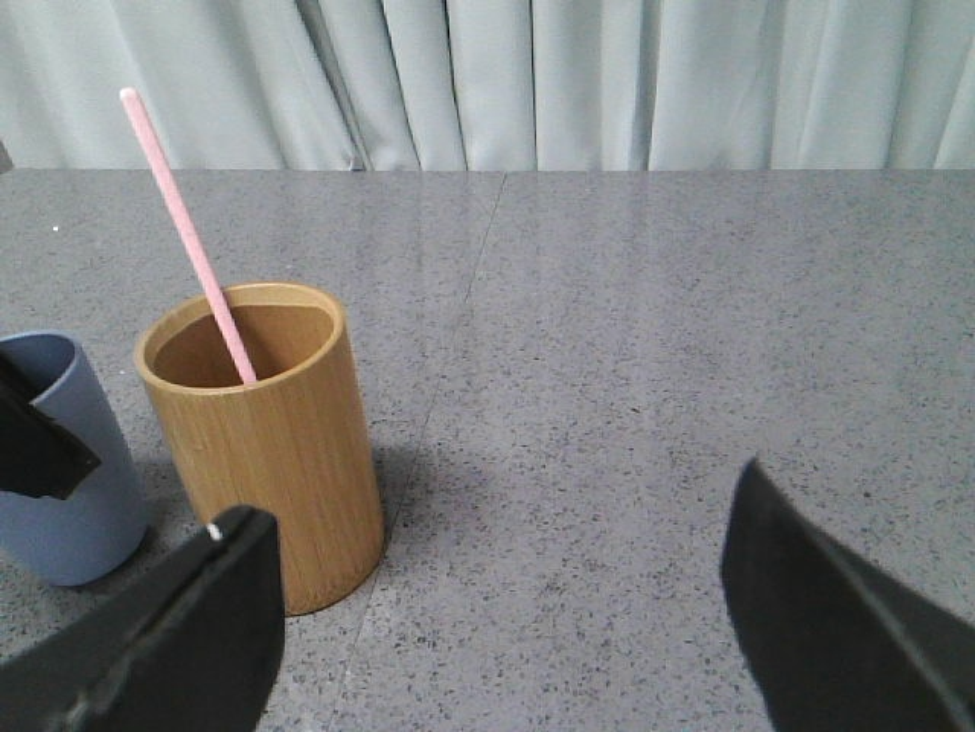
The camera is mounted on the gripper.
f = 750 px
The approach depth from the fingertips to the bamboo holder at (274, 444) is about 16 cm.
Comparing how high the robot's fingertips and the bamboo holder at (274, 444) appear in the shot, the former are lower.
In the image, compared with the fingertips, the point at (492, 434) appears higher.
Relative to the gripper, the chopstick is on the left.
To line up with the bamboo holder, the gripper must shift left.
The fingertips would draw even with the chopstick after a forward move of 21 cm.
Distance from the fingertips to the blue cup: 29 cm.
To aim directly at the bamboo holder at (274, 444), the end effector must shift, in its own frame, down.
